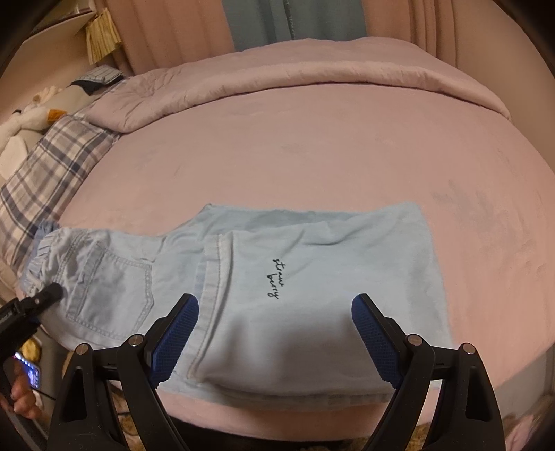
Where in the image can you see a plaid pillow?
[45, 170]

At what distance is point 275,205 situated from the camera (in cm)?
24.8

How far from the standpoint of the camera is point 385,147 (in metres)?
0.279

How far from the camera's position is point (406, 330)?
0.141m

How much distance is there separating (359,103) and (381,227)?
1.204ft

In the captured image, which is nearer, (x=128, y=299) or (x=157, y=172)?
(x=128, y=299)

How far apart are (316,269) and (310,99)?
43.2 centimetres

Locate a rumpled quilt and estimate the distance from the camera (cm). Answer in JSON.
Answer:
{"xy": [278, 80], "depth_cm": 49.0}

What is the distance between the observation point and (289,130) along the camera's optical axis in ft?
1.149

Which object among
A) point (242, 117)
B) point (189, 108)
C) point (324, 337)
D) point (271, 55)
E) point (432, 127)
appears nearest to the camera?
point (324, 337)

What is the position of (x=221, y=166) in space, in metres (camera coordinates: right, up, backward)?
(-0.089, 0.115, -0.321)

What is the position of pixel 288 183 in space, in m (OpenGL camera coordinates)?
(0.014, 0.070, -0.267)

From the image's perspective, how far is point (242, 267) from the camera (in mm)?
191

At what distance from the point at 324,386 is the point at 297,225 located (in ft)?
0.453

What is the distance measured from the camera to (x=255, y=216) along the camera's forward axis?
0.698 ft

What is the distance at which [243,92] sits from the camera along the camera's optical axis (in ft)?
1.783

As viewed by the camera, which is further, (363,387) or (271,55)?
(271,55)

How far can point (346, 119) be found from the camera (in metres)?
0.347

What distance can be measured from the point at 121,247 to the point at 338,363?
0.278 metres
